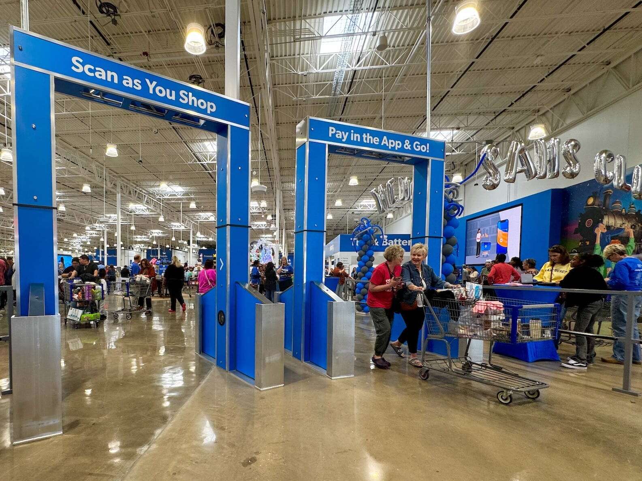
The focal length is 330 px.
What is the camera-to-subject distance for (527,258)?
11.3 metres

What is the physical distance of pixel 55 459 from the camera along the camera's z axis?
2182mm

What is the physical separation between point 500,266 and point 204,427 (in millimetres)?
5595

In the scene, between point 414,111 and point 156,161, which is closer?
point 414,111

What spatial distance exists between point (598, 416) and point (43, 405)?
14.9 feet

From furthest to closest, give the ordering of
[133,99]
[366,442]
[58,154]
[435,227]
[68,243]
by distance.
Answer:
[68,243], [58,154], [435,227], [133,99], [366,442]

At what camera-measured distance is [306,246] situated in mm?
4273

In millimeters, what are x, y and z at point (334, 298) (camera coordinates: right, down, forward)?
(161, 676, 3857)

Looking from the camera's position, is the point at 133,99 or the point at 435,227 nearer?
the point at 133,99

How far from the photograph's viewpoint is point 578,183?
9.60m

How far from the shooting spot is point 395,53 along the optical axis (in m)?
8.23

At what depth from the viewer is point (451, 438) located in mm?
2471

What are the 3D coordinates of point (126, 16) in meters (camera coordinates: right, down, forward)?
(-4.09, -4.72, 6.97)

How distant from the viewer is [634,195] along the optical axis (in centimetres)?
634

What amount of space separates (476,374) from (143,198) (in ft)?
79.0

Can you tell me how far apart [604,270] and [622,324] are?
198 inches

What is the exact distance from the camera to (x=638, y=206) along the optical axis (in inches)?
299

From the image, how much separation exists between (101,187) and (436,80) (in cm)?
1999

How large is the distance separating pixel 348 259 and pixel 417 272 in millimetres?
15311

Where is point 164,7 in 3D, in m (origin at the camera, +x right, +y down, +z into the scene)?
(-3.19, -4.76, 6.74)

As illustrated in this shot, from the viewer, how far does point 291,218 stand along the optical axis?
3506 cm

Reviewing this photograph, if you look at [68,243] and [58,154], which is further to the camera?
[68,243]

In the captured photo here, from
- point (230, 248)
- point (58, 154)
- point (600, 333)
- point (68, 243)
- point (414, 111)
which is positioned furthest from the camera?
point (68, 243)
